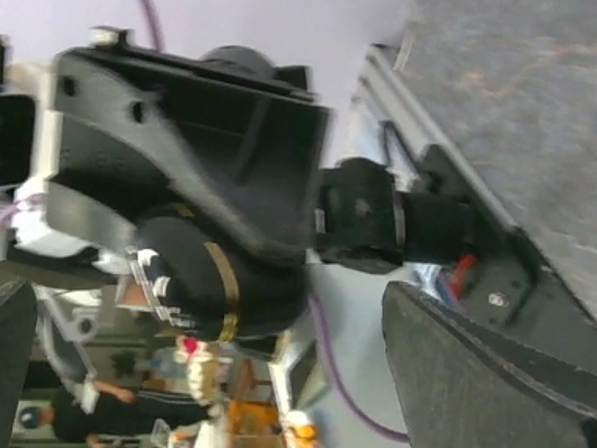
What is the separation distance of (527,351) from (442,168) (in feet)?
1.69

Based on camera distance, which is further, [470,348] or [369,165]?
[369,165]

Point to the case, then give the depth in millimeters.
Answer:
[223,284], 149 millimeters

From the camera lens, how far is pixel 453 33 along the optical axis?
0.61m

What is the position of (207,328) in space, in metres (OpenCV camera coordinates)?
(-0.023, 0.026, 0.150)

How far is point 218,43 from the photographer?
0.73m

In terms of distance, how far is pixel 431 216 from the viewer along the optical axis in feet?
1.76

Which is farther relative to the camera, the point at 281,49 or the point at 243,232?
the point at 281,49

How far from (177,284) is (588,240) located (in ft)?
1.21

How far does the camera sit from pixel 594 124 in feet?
1.45

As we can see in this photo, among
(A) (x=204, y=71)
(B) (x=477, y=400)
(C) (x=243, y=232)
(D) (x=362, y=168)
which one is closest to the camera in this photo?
(B) (x=477, y=400)

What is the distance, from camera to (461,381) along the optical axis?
107mm

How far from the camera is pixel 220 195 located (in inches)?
6.63

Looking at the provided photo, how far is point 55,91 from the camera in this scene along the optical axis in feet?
0.69

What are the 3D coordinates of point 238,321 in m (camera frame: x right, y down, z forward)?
(-0.015, 0.024, 0.151)

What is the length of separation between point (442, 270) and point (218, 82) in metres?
0.43

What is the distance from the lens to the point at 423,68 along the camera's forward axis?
26.11 inches
